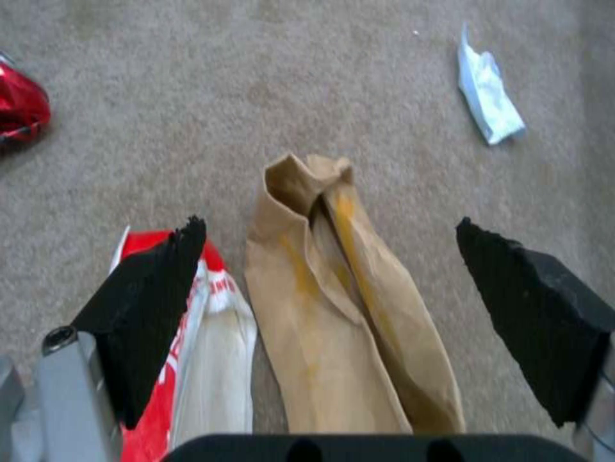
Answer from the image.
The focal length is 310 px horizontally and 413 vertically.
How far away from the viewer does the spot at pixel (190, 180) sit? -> Estimated at 10.5 inches.
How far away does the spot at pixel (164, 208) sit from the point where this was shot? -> Roughly 9.9 inches from the viewpoint.
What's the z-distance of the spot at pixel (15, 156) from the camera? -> The depth is 9.5 inches.
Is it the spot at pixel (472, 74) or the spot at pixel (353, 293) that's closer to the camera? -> The spot at pixel (353, 293) is nearer.
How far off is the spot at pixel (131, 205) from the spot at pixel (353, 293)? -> It comes to 7.1 inches.
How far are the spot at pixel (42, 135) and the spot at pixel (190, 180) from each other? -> Just about 4.8 inches.
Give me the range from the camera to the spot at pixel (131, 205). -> I'd estimate 9.7 inches.
